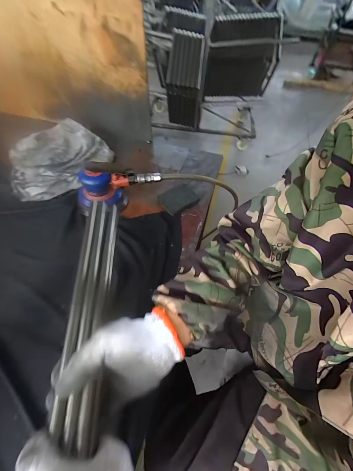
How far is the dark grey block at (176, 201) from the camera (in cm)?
50.8
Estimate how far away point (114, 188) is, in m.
0.43
